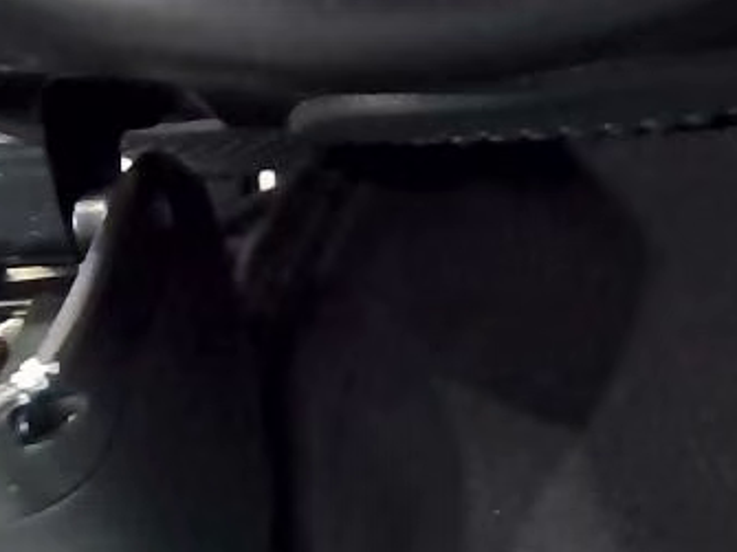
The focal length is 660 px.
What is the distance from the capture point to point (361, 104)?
0.066m

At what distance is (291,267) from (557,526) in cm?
5.6

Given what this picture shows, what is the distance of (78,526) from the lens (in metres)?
0.066

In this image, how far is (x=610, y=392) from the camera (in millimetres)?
105

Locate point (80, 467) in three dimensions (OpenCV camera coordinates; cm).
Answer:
(-2.8, 1.8, 6.2)

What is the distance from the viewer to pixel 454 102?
0.066 meters

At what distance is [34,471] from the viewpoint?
59 millimetres

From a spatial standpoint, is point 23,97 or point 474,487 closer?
point 23,97

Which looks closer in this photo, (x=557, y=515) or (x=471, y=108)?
(x=471, y=108)

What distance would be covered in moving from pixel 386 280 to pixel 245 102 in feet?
0.173

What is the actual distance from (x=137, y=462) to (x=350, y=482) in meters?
0.045

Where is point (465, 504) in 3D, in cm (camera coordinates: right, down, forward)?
(1.5, 3.5, 10.5)

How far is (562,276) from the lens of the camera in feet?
0.347

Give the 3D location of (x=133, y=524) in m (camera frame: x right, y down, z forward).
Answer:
(-0.025, 0.027, 0.070)

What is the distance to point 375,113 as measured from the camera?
0.218 ft

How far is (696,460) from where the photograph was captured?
10.1cm

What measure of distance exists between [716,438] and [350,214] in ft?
0.207

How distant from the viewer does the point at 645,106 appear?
69mm

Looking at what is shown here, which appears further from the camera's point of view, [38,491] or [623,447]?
[623,447]

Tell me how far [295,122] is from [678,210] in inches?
2.64

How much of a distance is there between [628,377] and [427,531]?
0.126ft
